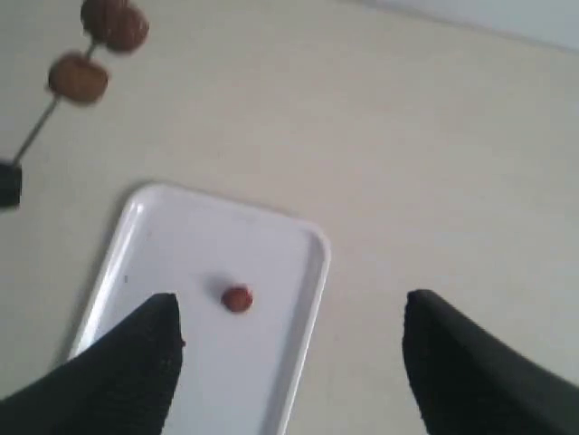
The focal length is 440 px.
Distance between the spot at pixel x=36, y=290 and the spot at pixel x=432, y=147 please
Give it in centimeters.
38.7

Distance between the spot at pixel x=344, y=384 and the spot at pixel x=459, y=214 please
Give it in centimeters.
17.4

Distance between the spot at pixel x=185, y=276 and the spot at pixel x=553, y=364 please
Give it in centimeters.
31.1

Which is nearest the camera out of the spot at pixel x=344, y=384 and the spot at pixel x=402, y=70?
spot at pixel x=344, y=384

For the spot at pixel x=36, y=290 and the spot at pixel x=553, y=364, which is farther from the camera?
spot at pixel x=36, y=290

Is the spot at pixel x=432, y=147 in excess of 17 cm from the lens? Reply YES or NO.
YES.

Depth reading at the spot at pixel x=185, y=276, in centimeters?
40.1

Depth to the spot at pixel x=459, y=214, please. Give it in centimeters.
39.0

